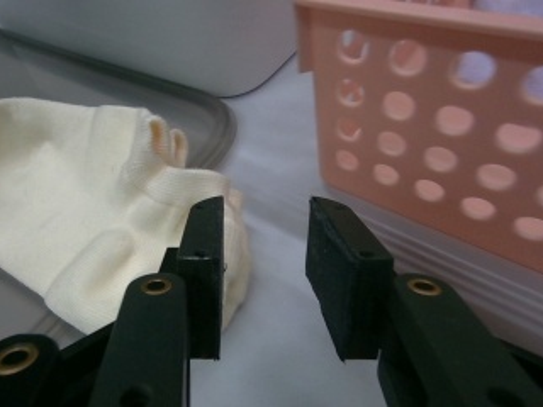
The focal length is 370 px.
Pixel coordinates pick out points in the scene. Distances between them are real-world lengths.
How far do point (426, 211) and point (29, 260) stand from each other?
146 millimetres

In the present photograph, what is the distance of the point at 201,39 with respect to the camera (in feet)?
0.575

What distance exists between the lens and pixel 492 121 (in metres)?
0.098

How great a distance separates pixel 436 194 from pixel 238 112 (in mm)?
113

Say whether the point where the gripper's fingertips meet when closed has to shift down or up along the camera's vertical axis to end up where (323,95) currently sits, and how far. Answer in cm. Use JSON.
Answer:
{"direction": "up", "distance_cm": 4.2}

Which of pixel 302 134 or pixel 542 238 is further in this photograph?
pixel 302 134

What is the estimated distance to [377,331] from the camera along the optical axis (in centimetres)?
7.8

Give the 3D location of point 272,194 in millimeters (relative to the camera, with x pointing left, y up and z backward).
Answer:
(0, 4, -163)

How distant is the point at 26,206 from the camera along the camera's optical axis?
0.484 feet

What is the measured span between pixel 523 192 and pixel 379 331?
6.4 centimetres

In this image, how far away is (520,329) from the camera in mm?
121

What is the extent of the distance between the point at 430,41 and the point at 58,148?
150 mm

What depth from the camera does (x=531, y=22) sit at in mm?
77

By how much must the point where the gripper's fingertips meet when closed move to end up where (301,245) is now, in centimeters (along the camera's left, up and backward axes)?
(-1.4, -1.0, -3.4)

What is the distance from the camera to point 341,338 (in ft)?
0.260

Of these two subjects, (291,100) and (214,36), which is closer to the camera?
(214,36)

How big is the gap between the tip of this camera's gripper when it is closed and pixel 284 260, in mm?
35

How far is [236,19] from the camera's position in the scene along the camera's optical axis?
17.0cm

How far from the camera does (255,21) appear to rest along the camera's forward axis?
0.177 metres

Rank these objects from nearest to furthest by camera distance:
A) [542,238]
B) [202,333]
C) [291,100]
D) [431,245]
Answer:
[202,333], [542,238], [431,245], [291,100]

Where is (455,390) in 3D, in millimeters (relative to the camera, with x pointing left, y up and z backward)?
(-24, -25, -51)

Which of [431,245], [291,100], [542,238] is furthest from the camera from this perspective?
[291,100]

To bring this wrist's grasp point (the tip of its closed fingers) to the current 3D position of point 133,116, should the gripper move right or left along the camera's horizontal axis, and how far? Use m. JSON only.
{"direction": "left", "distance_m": 0.050}

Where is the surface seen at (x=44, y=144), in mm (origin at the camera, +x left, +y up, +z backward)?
(104, 27, -160)

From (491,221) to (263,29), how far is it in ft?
0.436

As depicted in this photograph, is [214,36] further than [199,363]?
Yes

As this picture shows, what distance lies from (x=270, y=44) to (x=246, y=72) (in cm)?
1.9
